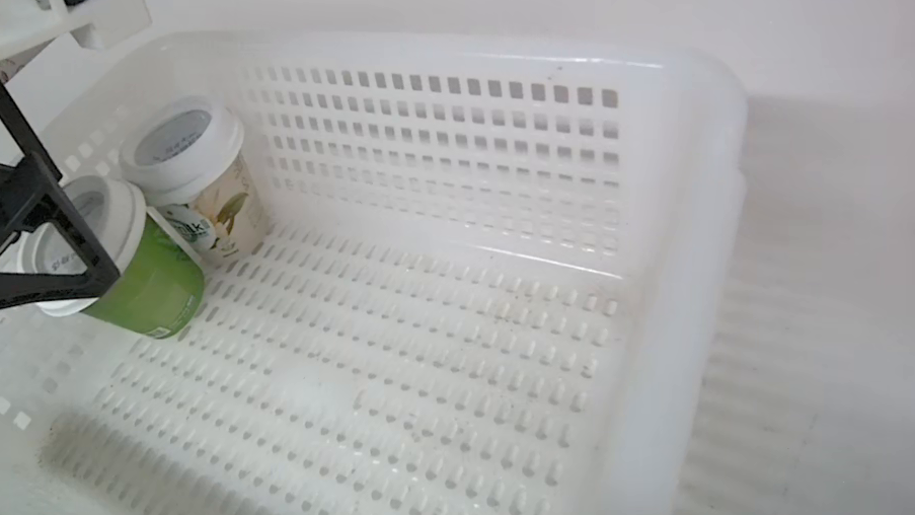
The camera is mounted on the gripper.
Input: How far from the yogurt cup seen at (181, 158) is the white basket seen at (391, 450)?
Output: Around 7.2 inches, point to point.
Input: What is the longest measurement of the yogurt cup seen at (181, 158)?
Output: Around 3.7 inches long.
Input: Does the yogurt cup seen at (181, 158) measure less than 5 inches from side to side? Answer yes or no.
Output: Yes.
